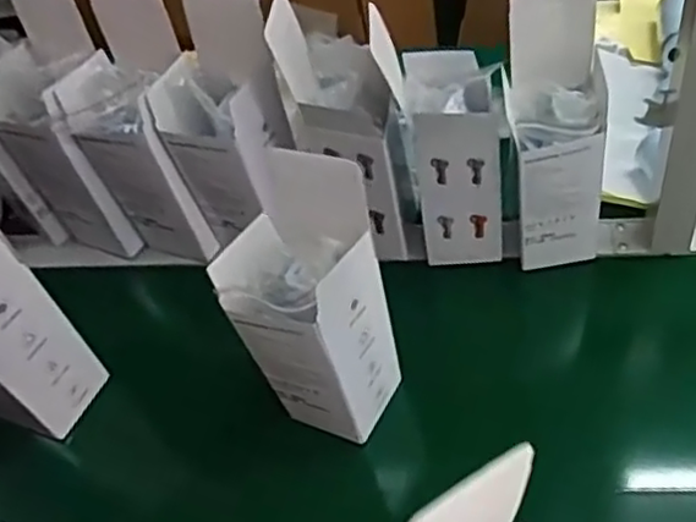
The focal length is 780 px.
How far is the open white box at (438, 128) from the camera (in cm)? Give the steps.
Edge pixels: (372, 3), (443, 265)
Actual size ≈ 23.7 cm
Size in the image = sqrt((443 - 372)^2 + (265 - 3)^2) = 271 px
Depth = focal length * actual size / size in the image = 780 * 23.7 / 271 = 68.2 cm
